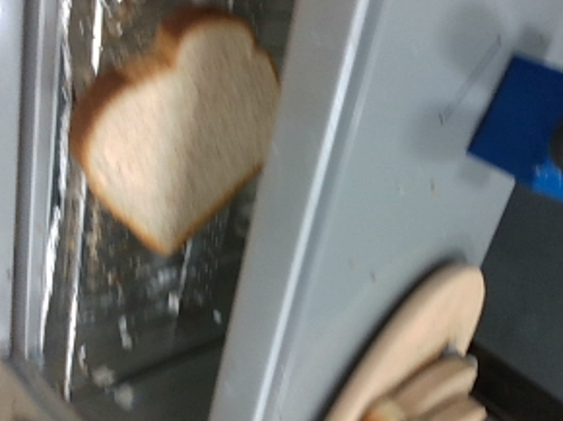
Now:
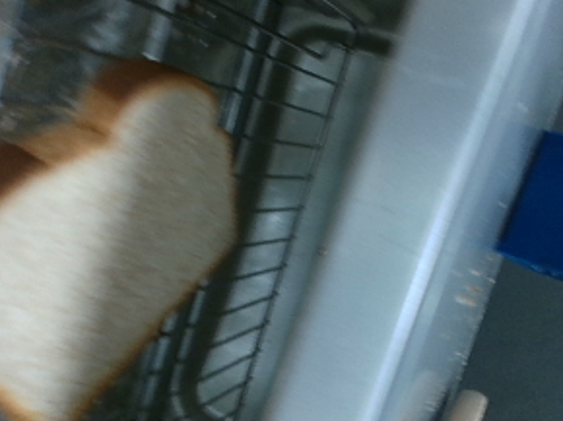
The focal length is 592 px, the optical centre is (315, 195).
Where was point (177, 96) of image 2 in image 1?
[221, 33]
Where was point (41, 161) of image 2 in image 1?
[130, 80]
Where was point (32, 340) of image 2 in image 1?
[141, 190]
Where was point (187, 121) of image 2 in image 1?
[232, 50]
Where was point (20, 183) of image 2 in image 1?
[119, 97]
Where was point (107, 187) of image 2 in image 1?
[177, 97]
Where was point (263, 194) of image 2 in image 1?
hidden
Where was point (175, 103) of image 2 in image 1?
[220, 39]
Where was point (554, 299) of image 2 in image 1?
out of view
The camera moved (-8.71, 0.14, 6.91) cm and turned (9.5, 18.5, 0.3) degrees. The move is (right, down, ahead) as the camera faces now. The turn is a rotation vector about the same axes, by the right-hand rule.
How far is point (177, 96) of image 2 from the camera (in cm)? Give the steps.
Same point in image 1: (221, 33)
Lens distortion: small
Without the rotation = (221, 33) rotated by (-9.5, -18.5, -0.3) degrees = (12, 125)
Shift in x = 12 − 177 = -165 px
Pixels from centre = 12 − 315 = -303 px
Depth = (focal length × move right − pixels from centre × move ahead) ÷ shift = (592 × (-8.71) − (-303) × 6.91) ÷ (-165) = (-5156.32 − (-2093.73)) ÷ (-165) = -3062.59 ÷ (-165) = 18.6 cm
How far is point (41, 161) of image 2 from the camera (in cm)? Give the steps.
Same point in image 1: (130, 80)
Lens distortion: small
Without the rotation = (130, 80) rotated by (-9.5, -18.5, -0.3) degrees = (-107, 171)
Shift in x = -107 − 41 = -148 px
Pixels from centre = -107 − 315 = -422 px
Depth = (focal length × move right − pixels from centre × move ahead) ÷ shift = (592 × (-8.71) − (-422) × 6.91) ÷ (-148) = (-5156.32 − (-2916.02)) ÷ (-148) = -2240.3 ÷ (-148) = 15.1 cm
